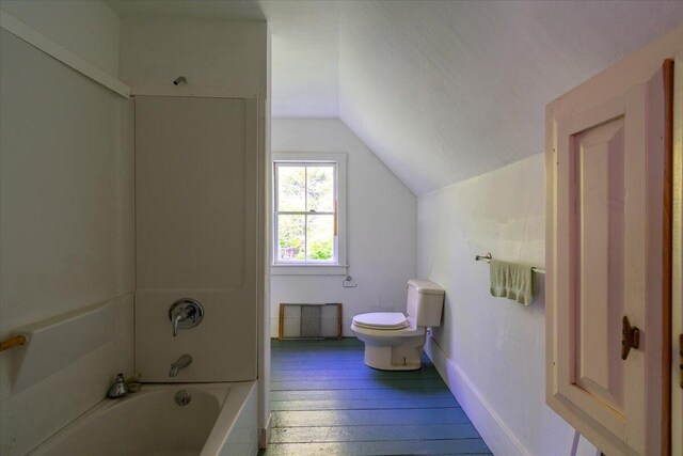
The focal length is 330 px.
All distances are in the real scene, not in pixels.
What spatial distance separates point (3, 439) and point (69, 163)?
981mm

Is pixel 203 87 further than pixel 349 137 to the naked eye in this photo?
No

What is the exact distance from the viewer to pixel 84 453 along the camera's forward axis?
4.37ft

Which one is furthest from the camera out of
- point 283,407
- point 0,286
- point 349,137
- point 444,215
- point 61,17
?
point 349,137

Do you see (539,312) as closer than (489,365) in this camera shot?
Yes

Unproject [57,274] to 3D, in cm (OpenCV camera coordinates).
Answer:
(-111, 18, 129)

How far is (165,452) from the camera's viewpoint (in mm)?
1536

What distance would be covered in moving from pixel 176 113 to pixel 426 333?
8.13ft

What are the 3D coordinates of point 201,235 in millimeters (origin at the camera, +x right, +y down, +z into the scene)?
(-723, 38, 1709)

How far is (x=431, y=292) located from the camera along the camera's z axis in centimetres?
260

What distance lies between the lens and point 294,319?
343 cm

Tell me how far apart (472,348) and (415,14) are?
5.99 ft

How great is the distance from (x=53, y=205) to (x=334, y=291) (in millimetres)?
2530

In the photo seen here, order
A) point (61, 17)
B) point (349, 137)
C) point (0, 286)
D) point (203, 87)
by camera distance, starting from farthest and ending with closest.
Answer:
point (349, 137) → point (203, 87) → point (61, 17) → point (0, 286)

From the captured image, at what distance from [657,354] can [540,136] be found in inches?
37.7

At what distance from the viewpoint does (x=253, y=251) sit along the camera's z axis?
172 centimetres

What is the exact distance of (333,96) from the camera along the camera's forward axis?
283cm

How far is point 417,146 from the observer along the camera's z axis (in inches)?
90.6

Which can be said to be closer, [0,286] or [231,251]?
[0,286]

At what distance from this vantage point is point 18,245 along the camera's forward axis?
1.13 metres

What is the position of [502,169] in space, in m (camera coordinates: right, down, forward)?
(0.81, -0.30, 1.68)

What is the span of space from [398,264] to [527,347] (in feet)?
6.61

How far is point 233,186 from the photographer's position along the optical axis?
1.72 m
